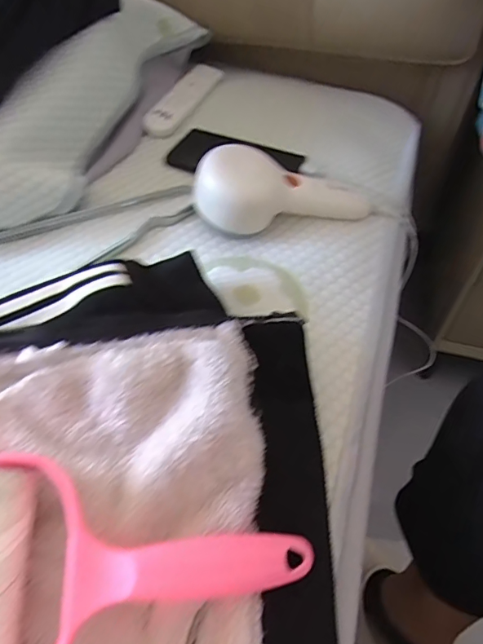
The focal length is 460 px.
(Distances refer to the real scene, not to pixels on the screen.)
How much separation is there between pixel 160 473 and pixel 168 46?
552 mm

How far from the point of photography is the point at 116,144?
0.534 metres

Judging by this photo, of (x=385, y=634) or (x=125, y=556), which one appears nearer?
(x=125, y=556)

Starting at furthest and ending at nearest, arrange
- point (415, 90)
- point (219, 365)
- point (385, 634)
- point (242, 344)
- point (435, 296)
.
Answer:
point (435, 296)
point (415, 90)
point (385, 634)
point (242, 344)
point (219, 365)

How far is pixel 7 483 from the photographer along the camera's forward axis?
219 mm

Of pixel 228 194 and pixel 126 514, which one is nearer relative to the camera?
pixel 126 514

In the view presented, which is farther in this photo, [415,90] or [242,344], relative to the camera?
[415,90]

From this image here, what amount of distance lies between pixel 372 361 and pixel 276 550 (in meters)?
0.171

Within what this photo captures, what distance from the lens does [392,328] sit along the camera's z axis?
39.8 centimetres

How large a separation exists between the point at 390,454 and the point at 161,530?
0.610 meters

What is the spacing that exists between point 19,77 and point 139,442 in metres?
0.371

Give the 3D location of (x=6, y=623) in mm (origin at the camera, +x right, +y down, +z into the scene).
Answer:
(-107, 137, 209)

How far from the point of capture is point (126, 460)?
26.4 cm

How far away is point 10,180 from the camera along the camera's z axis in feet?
1.331

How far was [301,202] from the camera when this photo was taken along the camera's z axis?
0.434m

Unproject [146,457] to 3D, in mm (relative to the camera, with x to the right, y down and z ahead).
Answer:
(-53, 75, 254)

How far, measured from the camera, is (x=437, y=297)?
3.689 feet

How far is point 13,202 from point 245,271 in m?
0.218

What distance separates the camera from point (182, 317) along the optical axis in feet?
0.999

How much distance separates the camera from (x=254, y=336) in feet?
1.029

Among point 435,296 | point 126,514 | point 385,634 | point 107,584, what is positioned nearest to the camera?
point 107,584

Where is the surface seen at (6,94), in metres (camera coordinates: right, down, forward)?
(-0.218, -0.210, 0.425)

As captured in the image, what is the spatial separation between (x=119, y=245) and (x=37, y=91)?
17.4cm
